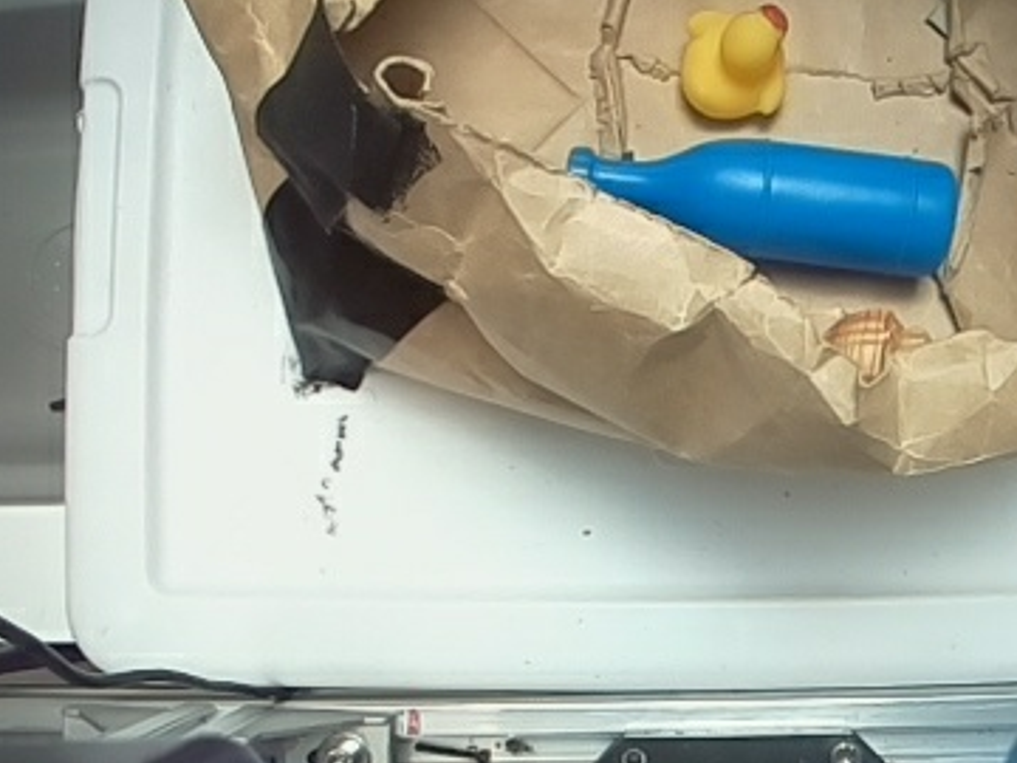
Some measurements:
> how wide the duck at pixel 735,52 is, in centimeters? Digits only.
2.9
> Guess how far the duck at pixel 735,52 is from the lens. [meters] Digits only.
0.264
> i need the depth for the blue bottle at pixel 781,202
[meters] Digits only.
0.259
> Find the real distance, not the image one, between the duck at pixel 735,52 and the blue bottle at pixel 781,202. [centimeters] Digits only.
4.6
